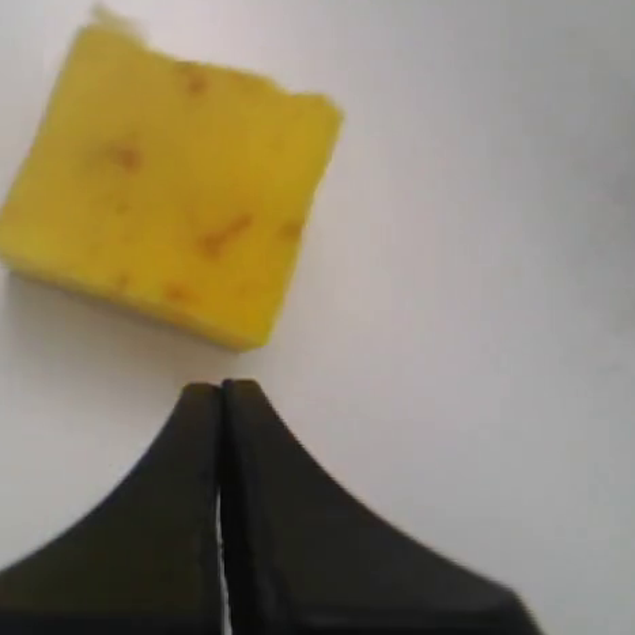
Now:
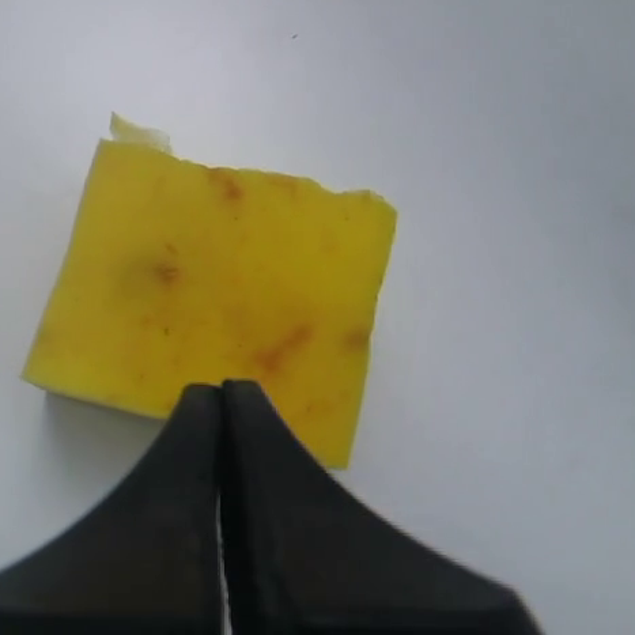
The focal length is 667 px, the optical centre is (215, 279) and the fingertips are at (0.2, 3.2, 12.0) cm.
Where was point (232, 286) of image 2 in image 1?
[186, 175]
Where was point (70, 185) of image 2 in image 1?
[36, 76]
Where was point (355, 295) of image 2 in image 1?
[295, 190]
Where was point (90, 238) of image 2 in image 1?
[59, 121]
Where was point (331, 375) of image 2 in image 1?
[265, 262]
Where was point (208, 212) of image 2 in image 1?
[172, 104]
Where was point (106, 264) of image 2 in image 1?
[73, 147]
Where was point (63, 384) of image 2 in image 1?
[24, 252]
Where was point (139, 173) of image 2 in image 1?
[113, 61]
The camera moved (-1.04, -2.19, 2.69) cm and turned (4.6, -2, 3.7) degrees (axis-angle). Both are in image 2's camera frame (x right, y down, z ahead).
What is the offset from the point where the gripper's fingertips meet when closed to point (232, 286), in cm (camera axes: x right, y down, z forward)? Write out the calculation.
In image 1: (186, 175)
Lens distortion: small
Corrected for the turn = (186, 175) rotated by (-4.6, 2, -3.7) degrees = (205, 231)
Shift in y = 231 - 286 = -55 px
Pixels from centre = 231 - 279 = -48 px
Depth = (focal length × move down - pixels from centre × move ahead) / shift = (667 × (-2.19) - (-48) × 2.69) / (-55) = (-1460.73 - (-129.12)) / (-55) = -1331.61 / (-55) = 24.2 cm
Right of the camera = (x - centre x) × depth / focal length = (232 - 215) × 24.2 / 667 = 0.6 cm
Down from the camera = (y - centre y) × depth / focal length = (286 - 279) × 24.2 / 667 = 0.3 cm
Offset = (right, down, depth) - fingertips = (0.6, 0.3, 24.2) - (0.2, 3.2, 12.0) = (0.4, -2.9, 12.2) cm
Between the fingers? no
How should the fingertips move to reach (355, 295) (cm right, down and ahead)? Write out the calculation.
In image 1: (295, 190)
Lens distortion: small
Corrected for the turn = (295, 190) rotated by (-4.6, 2, -3.7) degrees = (314, 238)
Shift in y = 238 - 295 = -57 px
Pixels from centre = 238 - 279 = -41 px
Depth = (focal length × move down - pixels from centre × move ahead) / shift = (667 × (-2.19) - (-41) × 2.69) / (-57) = (-1460.73 - (-110.29)) / (-57) = -1350.44 / (-57) = 23.7 cm
Right of the camera = (x - centre x) × depth / focal length = (355 - 215) × 23.7 / 667 = 5.0 cm
Down from the camera = (y - centre y) × depth / focal length = (295 - 279) × 23.7 / 667 = 0.6 cm
Offset = (right, down, depth) - fingertips = (5.0, 0.6, 23.7) - (0.2, 3.2, 12.0) = (4.8, -2.6, 11.7) cm
Between the fingers? no
